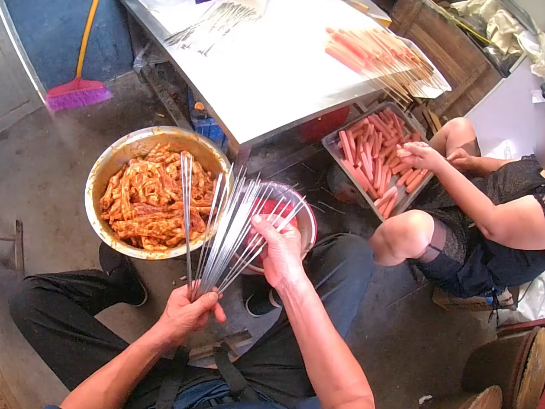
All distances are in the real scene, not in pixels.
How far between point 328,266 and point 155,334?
0.30 metres

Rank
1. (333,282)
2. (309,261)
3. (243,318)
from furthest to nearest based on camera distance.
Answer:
(243,318)
(309,261)
(333,282)

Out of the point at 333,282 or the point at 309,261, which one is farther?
the point at 309,261

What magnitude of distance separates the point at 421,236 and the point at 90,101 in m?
1.25

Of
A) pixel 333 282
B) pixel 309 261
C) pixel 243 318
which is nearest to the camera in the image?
pixel 333 282

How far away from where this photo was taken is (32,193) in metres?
0.69

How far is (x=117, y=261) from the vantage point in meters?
0.70

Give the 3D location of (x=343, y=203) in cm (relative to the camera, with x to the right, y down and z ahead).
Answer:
(27.6, -0.5, 100.7)

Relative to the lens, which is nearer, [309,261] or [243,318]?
[309,261]

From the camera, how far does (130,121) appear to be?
92.1 cm

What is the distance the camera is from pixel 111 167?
514 millimetres

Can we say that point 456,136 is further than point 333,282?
Yes

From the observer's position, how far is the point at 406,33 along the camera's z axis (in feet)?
3.72

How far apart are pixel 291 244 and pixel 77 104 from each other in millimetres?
1059

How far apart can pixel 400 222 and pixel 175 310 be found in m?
0.50

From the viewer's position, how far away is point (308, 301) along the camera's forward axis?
382 millimetres

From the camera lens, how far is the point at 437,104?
3.837 ft

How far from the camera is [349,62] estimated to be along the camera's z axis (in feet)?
1.93

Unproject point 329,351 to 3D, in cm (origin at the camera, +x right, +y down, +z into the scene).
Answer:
(9.2, 21.8, 34.9)

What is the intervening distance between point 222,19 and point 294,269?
2.018 feet

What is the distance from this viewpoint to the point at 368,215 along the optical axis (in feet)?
3.37

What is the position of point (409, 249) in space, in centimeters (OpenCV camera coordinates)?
(32.0, 10.0, 55.3)

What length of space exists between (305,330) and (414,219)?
35.5 cm
